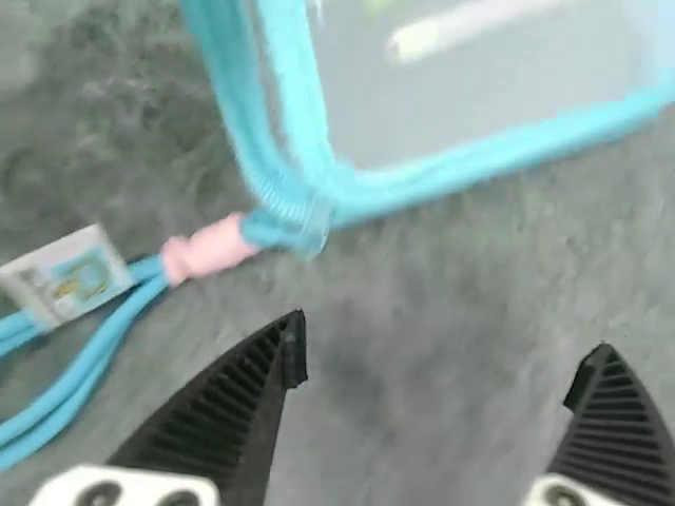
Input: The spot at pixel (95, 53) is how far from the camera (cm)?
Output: 16.7 centimetres
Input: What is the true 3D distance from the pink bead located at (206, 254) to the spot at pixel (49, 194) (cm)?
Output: 5.5 centimetres
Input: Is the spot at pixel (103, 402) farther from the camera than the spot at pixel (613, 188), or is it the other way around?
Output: The spot at pixel (613, 188)
